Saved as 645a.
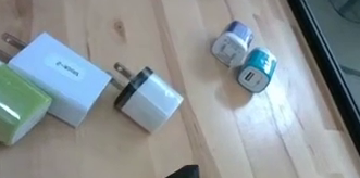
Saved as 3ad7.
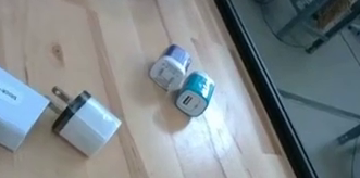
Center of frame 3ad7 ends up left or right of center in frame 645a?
right
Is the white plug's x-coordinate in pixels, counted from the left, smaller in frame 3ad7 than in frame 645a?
yes
